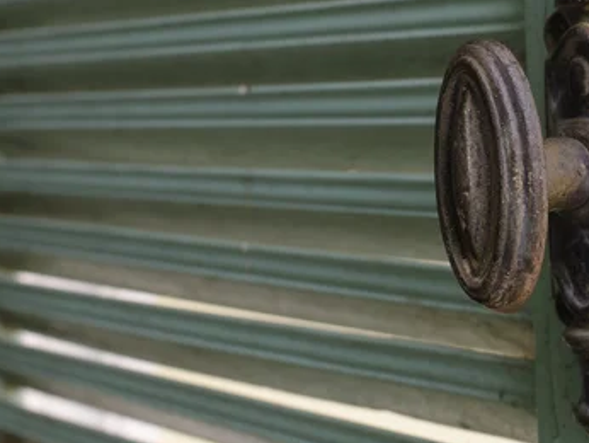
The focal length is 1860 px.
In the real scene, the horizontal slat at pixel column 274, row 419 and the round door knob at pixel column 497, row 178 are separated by 166 mm, point to point.
